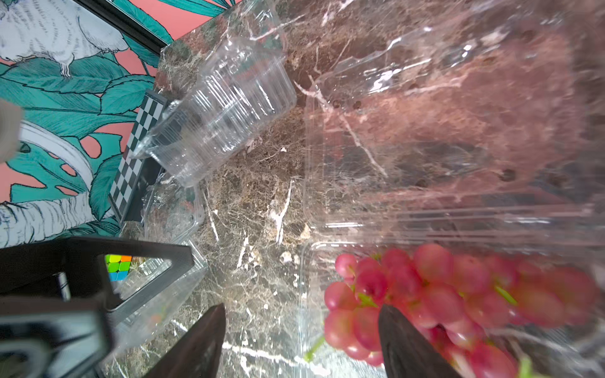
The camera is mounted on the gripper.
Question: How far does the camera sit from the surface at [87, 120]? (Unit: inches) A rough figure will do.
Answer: About 19 in

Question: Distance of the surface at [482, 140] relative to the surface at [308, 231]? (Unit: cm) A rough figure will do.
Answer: About 17 cm

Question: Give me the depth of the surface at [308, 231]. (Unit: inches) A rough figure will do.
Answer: About 9 in

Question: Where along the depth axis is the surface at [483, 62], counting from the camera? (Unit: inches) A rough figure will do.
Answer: About 7 in

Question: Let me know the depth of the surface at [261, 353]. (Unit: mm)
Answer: About 238 mm

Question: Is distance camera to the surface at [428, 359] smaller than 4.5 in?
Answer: Yes

